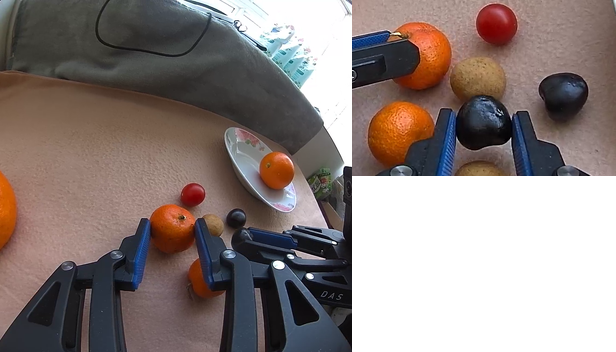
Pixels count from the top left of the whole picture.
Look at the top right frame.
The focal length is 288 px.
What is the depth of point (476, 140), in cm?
11.7
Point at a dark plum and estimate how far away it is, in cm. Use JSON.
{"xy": [483, 128], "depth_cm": 11.5}
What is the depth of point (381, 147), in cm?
12.7
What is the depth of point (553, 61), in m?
0.16
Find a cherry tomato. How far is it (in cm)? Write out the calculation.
Position in the image: (496, 23)
Edge pixels: (476, 17), (516, 30)
Span in pixels = sqrt((516 - 476)**2 + (30 - 17)**2) = 42 px
Actual span ~ 2.5 cm
Distance = focal length * actual span / span in pixels = 288 * 2.5 / 42 = 17.1 cm
